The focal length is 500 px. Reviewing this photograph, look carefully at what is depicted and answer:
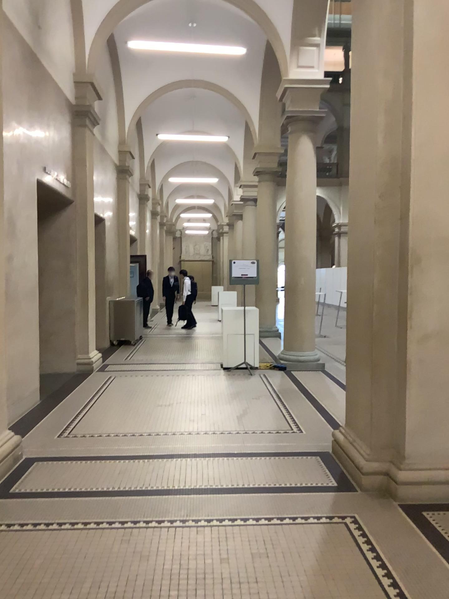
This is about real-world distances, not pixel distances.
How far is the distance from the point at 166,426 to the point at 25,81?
135 inches

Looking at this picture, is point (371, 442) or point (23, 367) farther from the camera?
point (23, 367)

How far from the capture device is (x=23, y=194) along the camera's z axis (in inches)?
170

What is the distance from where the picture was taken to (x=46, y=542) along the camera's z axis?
2879 millimetres

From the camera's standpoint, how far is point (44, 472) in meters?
3.86

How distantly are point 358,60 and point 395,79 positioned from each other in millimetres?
357

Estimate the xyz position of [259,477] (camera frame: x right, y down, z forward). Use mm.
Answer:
(278, 1419, 3826)

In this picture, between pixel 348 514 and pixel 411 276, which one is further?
pixel 411 276

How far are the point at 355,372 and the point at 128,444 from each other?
83.7 inches

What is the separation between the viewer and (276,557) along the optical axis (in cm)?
275

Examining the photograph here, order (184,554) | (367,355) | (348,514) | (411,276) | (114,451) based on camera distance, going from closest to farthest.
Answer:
(184,554)
(348,514)
(411,276)
(367,355)
(114,451)

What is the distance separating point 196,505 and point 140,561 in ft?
2.30

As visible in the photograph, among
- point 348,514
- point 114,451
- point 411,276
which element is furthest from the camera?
point 114,451

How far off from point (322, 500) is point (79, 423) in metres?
2.63

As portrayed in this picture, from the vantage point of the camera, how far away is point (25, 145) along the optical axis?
4.34m

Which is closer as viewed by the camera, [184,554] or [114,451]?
[184,554]

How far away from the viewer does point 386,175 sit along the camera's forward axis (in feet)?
11.9

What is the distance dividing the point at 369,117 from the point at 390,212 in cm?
73

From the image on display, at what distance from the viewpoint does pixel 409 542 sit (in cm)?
290

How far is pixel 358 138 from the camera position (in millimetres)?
3674

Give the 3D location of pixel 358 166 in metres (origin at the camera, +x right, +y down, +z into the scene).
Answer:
(1.00, -0.94, 3.69)

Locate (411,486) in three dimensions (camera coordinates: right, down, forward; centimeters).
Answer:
(130, 134, 343)

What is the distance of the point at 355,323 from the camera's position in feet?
12.3
